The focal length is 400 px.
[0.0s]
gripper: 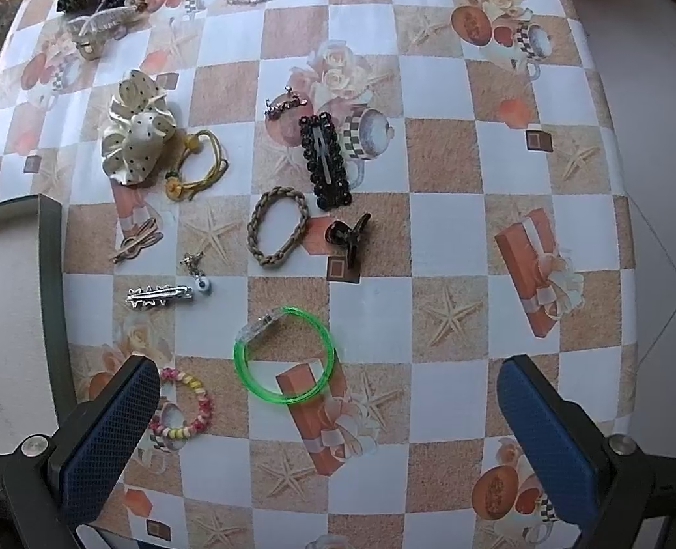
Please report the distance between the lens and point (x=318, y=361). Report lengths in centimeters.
30.4 cm
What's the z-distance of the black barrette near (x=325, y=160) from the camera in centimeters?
30.9 cm
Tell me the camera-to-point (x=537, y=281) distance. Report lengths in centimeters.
29.9 cm
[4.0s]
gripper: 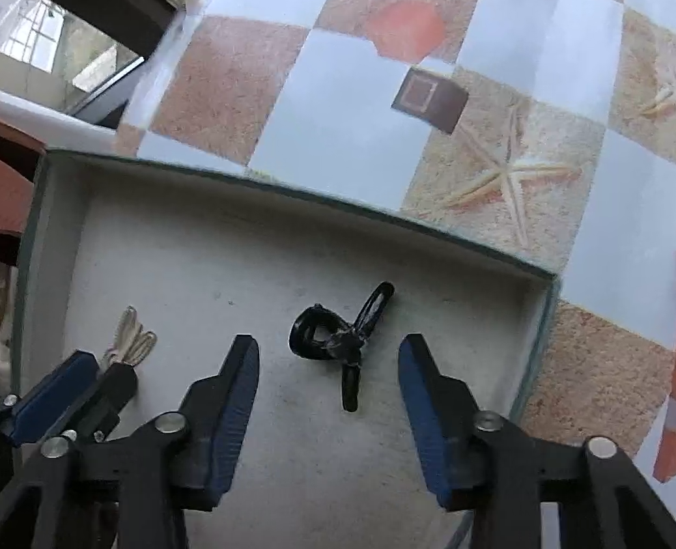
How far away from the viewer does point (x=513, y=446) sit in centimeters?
7.2 cm
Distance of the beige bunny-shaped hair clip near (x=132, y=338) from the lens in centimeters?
16.4 cm
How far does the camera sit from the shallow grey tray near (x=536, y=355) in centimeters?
9.4 cm
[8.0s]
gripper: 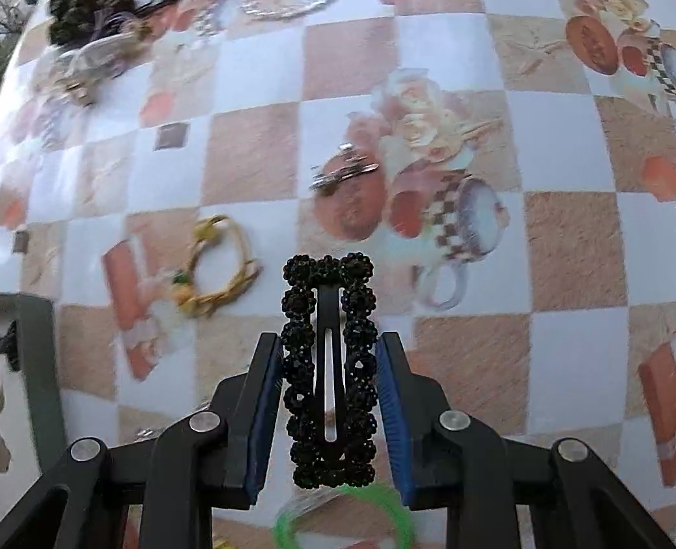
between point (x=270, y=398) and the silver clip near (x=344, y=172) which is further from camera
the silver clip near (x=344, y=172)
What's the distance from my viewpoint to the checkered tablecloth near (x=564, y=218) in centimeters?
19.5 cm
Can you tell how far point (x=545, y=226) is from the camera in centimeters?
19.7 cm
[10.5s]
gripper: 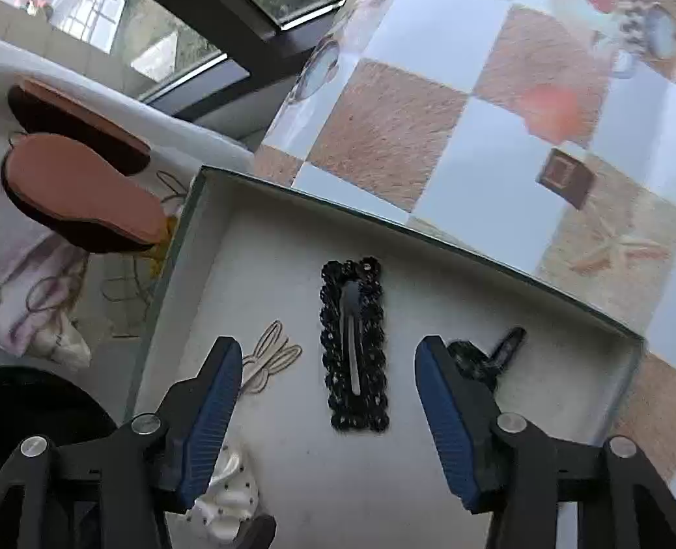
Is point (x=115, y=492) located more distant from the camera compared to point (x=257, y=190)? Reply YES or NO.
NO
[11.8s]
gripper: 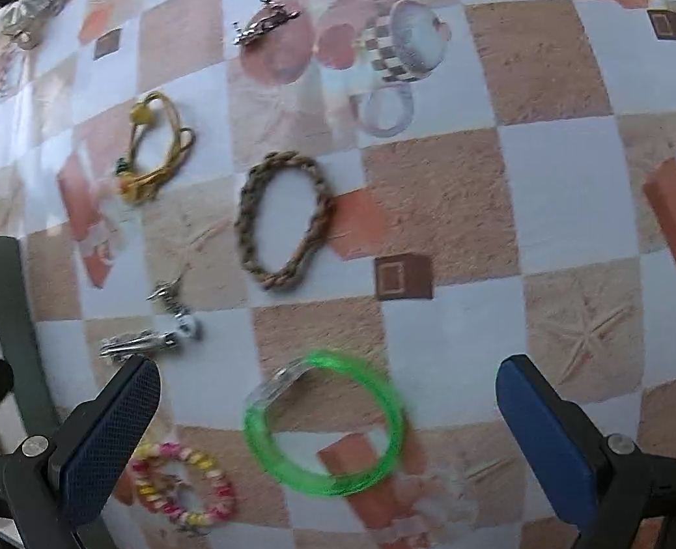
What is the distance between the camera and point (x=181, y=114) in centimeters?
19.7 cm
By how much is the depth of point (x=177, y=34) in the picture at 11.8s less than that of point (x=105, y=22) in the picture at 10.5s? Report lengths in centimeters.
183.4 cm
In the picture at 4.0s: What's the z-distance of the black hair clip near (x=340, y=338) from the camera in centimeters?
12.0 cm
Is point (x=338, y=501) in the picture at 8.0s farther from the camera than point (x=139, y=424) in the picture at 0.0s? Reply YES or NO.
YES
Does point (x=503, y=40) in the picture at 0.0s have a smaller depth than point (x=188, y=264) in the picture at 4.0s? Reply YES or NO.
NO
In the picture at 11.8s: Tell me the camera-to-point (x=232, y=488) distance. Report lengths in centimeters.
20.4 cm
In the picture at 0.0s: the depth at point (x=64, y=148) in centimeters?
32.7 cm
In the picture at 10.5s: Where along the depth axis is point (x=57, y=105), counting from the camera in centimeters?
37.7 cm
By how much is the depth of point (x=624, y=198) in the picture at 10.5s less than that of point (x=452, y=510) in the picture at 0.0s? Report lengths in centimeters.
14.2 cm
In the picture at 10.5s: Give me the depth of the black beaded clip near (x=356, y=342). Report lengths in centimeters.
17.8 cm
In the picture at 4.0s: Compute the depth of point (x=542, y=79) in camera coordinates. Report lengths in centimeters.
12.2 cm
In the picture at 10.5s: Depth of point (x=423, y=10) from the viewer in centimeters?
18.1 cm
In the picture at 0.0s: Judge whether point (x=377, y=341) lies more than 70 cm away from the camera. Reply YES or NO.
NO
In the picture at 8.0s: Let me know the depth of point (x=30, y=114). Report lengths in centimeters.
29.1 cm
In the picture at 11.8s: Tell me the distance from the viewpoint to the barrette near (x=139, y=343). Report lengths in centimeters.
20.8 cm
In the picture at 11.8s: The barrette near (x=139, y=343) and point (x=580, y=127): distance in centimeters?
25.6 cm
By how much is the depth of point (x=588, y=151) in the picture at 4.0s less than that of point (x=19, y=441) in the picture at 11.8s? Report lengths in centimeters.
13.3 cm
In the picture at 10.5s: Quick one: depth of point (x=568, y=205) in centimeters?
15.5 cm
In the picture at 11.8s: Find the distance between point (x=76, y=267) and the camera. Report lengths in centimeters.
22.2 cm
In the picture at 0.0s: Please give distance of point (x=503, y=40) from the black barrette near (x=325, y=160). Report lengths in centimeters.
21.8 cm
